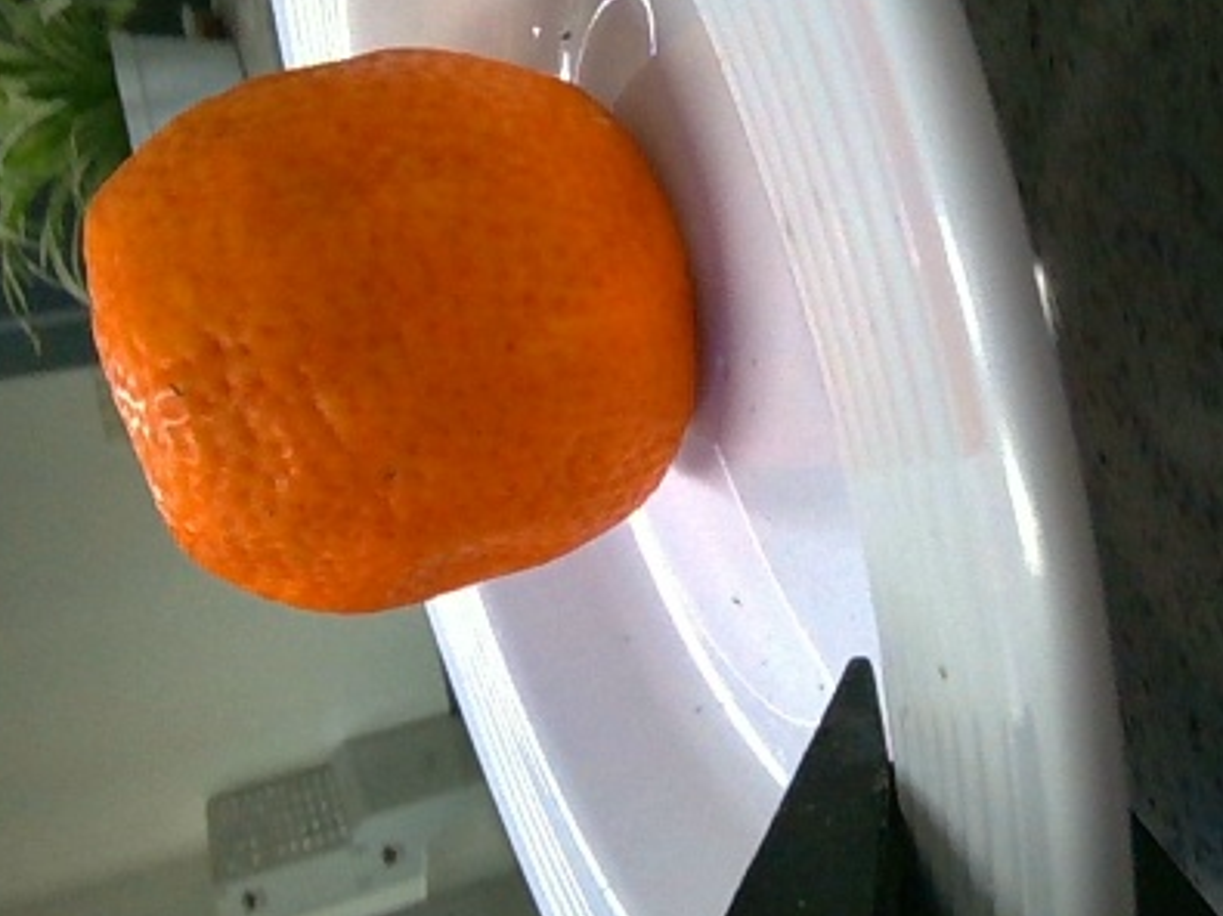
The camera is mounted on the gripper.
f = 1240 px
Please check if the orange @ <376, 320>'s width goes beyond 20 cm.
no

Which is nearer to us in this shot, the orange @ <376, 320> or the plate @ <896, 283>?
the plate

